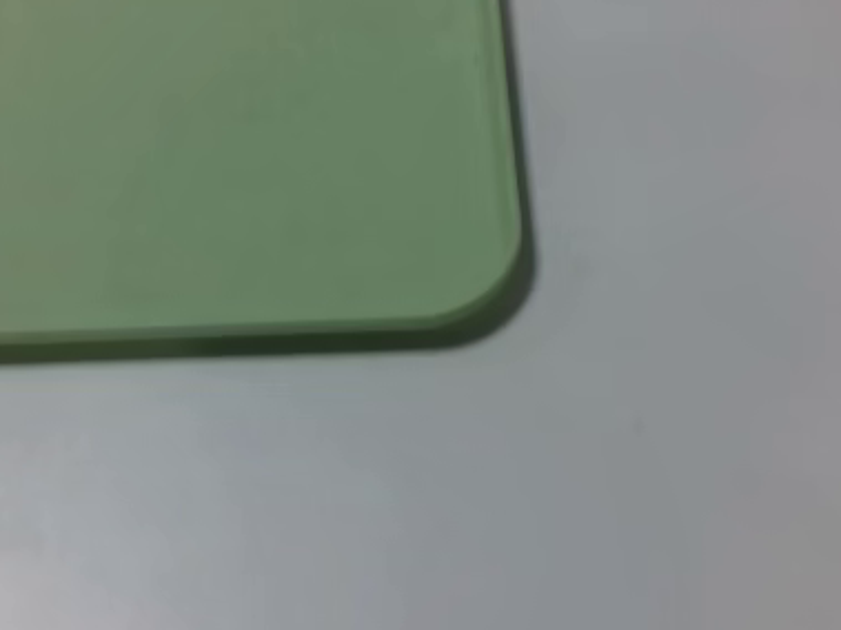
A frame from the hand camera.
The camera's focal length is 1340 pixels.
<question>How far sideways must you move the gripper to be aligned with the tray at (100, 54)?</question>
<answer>Left by 92 mm</answer>
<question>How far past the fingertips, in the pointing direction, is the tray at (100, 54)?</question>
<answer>335 mm</answer>
